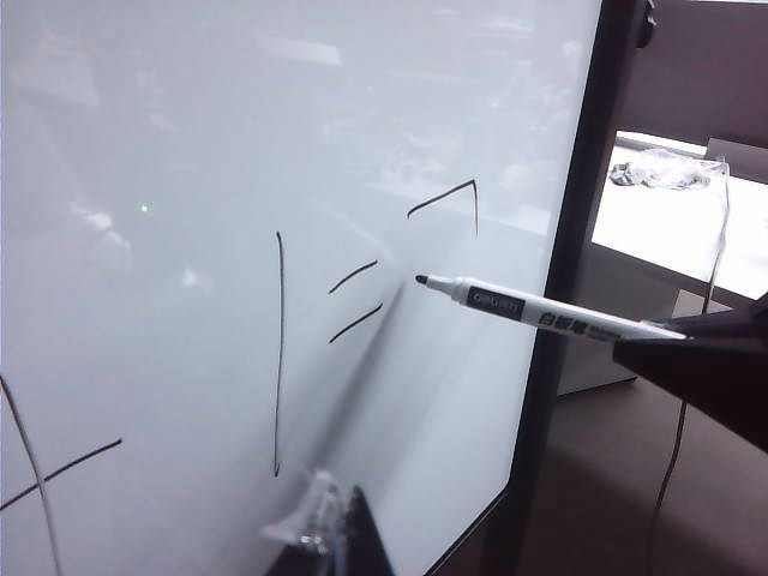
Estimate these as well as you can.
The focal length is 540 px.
For the jaws to point directly at the whiteboard at column 183, row 132, the camera frame direction is up.
The horizontal offset in the image from the tool tip to the marker pen at column 529, row 309 is 74 millimeters right.
The axial distance from the jaws to the whiteboard at column 183, row 132 is 111 millimeters.
Measured sideways from the fingers, the position of the whiteboard at column 183, row 132 is 59 millimeters left.
For the fingertips to be even with the marker pen at column 529, row 309, the arm must advance 166 millimeters.
